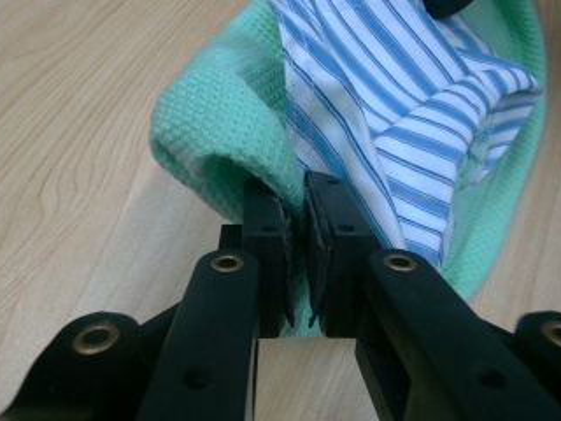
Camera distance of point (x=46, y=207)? 16.0 cm
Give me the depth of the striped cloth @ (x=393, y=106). 12.2 cm
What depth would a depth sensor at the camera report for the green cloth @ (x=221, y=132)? 9.0 cm
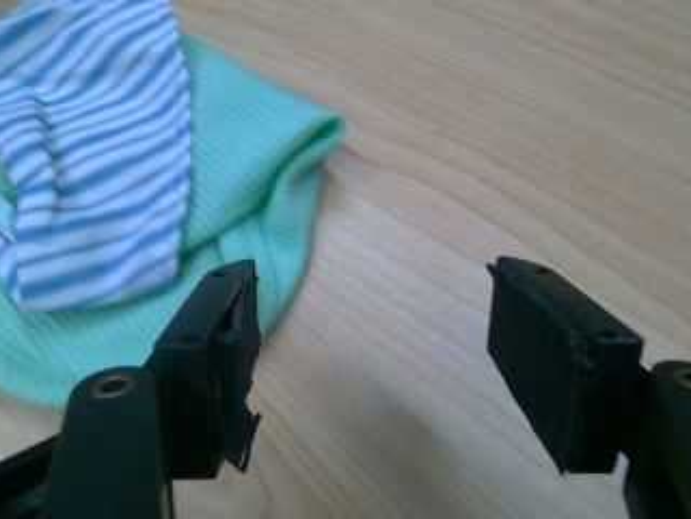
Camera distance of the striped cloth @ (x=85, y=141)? 15.7 cm
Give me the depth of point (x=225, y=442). 7.6 cm
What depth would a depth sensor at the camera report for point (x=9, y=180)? 15.0 cm
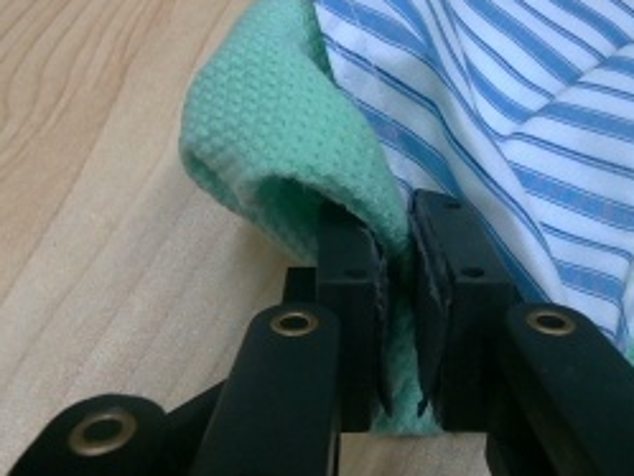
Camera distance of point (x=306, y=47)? 10.1 cm
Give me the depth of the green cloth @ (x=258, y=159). 9.0 cm
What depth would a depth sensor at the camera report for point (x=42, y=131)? 13.7 cm
